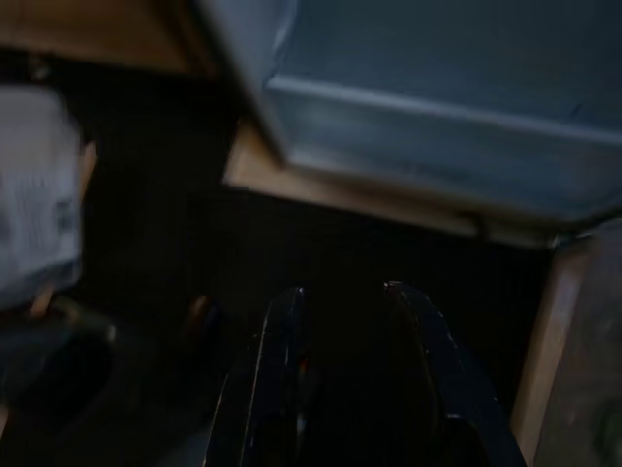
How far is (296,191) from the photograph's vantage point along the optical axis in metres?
0.75

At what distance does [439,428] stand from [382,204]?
2.174ft

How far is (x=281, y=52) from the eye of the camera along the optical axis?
49.6 centimetres

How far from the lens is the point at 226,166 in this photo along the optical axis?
77.9 cm

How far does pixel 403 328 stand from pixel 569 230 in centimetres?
65.2

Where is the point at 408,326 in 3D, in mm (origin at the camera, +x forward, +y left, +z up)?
(87, -22, -22)

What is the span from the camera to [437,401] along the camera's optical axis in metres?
0.07

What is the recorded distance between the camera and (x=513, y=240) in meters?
0.67

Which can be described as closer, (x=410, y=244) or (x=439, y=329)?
(x=439, y=329)

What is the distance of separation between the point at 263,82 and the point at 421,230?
0.38 m

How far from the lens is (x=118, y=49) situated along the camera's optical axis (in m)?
0.86

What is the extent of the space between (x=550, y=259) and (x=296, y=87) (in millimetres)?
514

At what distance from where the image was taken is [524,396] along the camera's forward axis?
1.988ft

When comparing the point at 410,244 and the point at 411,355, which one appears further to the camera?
the point at 410,244

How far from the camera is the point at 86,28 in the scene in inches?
34.84

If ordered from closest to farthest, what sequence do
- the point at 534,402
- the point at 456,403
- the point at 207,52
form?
the point at 456,403 < the point at 207,52 < the point at 534,402

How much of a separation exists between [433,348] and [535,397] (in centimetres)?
64.2

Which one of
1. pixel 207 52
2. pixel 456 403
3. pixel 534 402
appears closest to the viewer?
pixel 456 403

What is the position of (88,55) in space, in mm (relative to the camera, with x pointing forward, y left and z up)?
(876, 497, 383)

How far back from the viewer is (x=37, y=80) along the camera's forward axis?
876 mm

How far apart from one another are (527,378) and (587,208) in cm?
27.5

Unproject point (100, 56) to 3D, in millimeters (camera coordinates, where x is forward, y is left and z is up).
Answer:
(871, 468, 379)
